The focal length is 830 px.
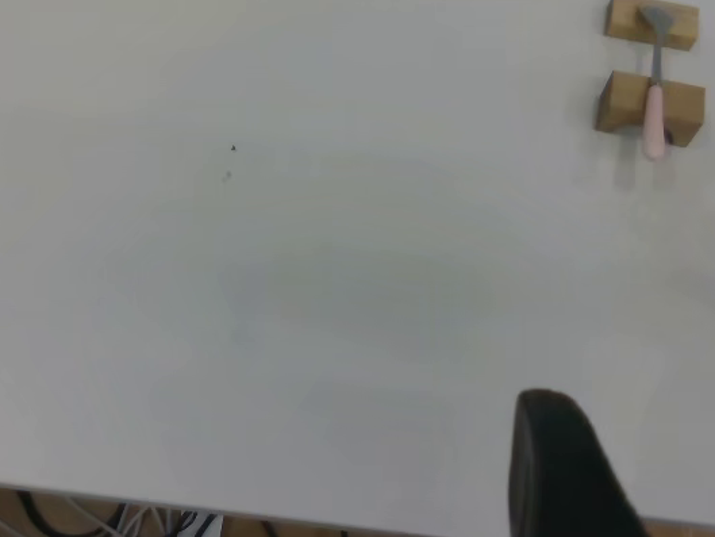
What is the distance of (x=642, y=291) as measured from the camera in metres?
0.519

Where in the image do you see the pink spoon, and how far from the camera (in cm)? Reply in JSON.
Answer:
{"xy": [654, 117], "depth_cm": 53.5}

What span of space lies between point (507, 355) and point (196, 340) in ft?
0.614

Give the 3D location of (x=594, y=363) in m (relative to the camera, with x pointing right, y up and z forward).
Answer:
(0.140, -0.056, 0.497)

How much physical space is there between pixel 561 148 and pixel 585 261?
87 millimetres

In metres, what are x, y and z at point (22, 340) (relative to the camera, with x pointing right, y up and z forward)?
(-0.201, -0.043, 0.497)

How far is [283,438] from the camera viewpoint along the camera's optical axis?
0.473 m

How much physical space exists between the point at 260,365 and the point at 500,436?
5.73 inches

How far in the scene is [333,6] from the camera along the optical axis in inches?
24.35

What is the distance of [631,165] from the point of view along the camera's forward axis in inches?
22.05

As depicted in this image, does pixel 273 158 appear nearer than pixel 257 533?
Yes

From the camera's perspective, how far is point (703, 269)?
52.7 centimetres

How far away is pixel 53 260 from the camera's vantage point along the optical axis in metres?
0.521

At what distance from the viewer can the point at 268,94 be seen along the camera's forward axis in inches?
22.90

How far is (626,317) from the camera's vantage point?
0.511 metres

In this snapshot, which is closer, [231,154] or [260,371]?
[260,371]

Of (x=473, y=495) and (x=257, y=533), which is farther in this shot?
(x=257, y=533)

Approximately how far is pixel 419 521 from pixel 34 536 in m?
1.163
